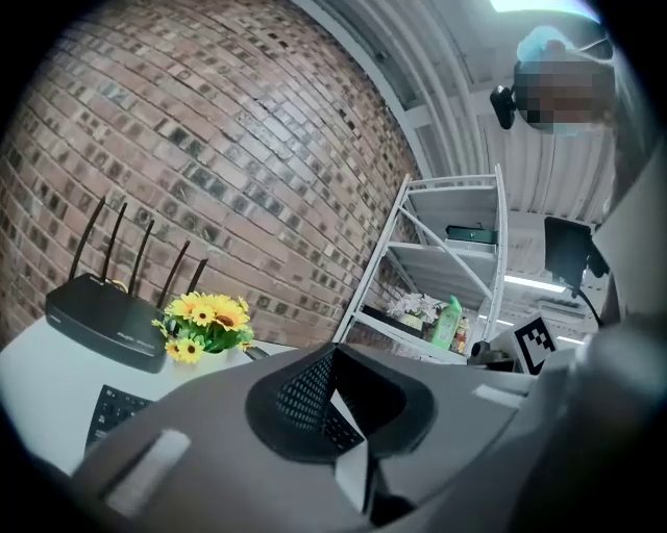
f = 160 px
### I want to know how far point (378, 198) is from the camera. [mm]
850mm

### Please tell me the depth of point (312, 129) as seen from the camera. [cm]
51.7cm

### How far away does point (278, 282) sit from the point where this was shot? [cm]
55.0cm

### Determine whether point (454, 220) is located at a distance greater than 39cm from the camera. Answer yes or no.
Yes

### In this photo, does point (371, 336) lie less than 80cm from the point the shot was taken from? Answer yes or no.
No

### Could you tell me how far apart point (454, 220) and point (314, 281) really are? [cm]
104.8cm

